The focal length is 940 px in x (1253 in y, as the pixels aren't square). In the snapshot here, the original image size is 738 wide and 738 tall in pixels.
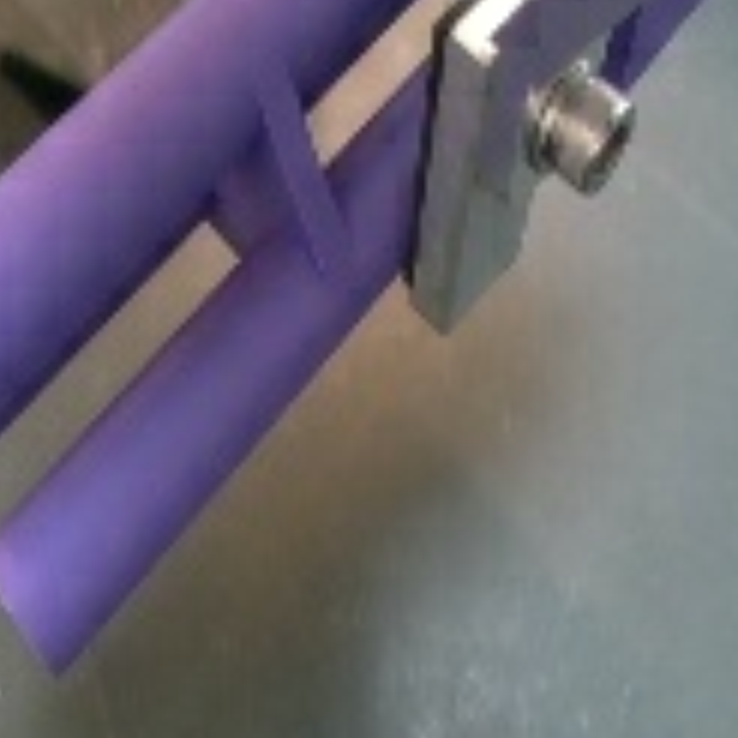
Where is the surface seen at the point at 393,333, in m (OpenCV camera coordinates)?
(0.005, -0.007, 0.228)

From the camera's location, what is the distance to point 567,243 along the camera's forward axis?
0.245 metres

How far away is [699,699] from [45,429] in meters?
0.145

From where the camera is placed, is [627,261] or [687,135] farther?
[687,135]

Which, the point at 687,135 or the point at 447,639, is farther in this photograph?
the point at 687,135

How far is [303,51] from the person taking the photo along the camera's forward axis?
0.407ft

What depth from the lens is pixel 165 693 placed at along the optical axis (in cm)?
18.5

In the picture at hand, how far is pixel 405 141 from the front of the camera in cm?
14.1

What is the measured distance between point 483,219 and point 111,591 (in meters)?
0.061

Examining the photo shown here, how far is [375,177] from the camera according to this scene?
0.448 ft

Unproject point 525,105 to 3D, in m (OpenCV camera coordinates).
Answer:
(0.019, -0.025, 0.118)

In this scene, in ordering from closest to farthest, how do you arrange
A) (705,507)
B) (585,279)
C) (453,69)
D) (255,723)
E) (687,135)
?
(453,69) → (255,723) → (705,507) → (585,279) → (687,135)

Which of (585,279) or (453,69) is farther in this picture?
(585,279)

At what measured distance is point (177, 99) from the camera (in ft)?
0.376

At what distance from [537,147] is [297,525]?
10.3cm

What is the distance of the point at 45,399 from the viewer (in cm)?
21.1

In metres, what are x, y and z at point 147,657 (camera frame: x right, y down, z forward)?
(-0.045, 0.044, 0.188)

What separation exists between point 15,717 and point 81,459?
0.274ft

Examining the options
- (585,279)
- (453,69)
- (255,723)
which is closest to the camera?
(453,69)

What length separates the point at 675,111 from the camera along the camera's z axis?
0.270 metres

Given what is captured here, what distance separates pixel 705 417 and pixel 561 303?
3.9cm

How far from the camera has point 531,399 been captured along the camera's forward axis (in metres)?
0.224

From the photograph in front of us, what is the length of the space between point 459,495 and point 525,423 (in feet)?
0.072
